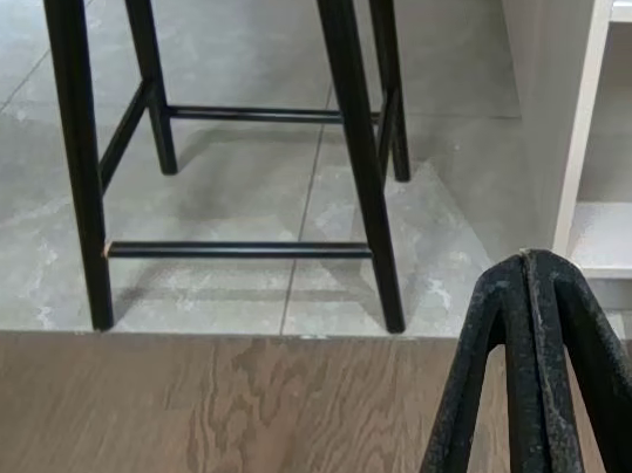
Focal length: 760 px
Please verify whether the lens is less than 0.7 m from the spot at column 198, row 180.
no

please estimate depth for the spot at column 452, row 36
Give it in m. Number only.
1.76

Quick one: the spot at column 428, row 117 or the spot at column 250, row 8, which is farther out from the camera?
spot at column 250, row 8

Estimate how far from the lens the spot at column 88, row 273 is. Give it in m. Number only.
1.04

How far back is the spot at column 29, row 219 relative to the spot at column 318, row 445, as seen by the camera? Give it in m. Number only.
0.40

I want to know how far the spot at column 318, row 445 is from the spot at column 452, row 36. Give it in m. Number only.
1.15

